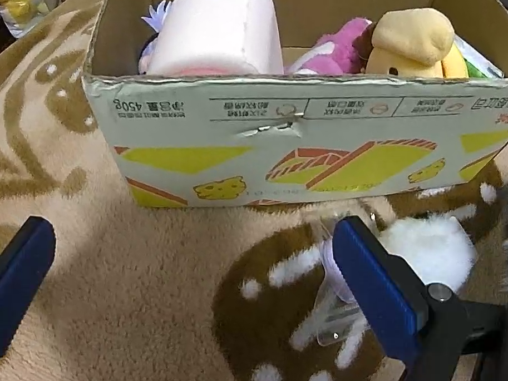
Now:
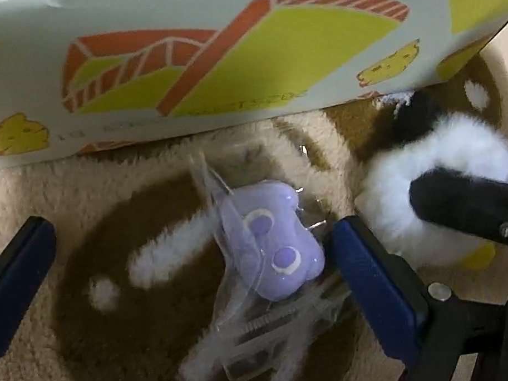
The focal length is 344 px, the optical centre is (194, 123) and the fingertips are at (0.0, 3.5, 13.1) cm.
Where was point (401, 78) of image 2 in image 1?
[434, 179]
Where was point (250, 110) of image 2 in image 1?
[349, 192]
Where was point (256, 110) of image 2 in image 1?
[352, 192]
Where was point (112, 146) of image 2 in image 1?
[268, 203]
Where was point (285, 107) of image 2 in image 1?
[367, 191]
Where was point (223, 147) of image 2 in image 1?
[329, 211]
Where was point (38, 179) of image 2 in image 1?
[215, 217]
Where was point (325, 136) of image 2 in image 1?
[385, 211]
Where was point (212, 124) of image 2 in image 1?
[326, 197]
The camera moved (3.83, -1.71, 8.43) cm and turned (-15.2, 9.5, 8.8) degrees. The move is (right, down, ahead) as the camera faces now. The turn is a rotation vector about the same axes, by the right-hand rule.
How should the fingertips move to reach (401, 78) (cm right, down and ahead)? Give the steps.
Match in image 1: (434, 179)
Lens distortion: too large to triangulate
Depth by eye ≈ 11.1 cm
Right of the camera ≈ 7.7 cm
Down from the camera ≈ -1.7 cm
Offset = (right, down, depth) - fingertips = (7.7, -1.7, 11.1) - (0.0, 3.5, 13.1) = (7.7, -5.2, -2.0) cm
Between the fingers? no
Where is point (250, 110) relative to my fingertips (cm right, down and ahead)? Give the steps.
Match in image 1: (349, 192)
Lens distortion: too large to triangulate
Depth by eye ≈ 11.1 cm
Right of the camera = (x - centre x) * depth / focal length = (250 - 194) * 11.1 / 344 = 1.8 cm
Down from the camera = (y - centre y) * depth / focal length = (110 - 123) * 11.1 / 344 = -0.4 cm
Offset = (right, down, depth) - fingertips = (1.8, -0.4, 11.1) - (0.0, 3.5, 13.1) = (1.8, -3.9, -2.0) cm
Between the fingers? no
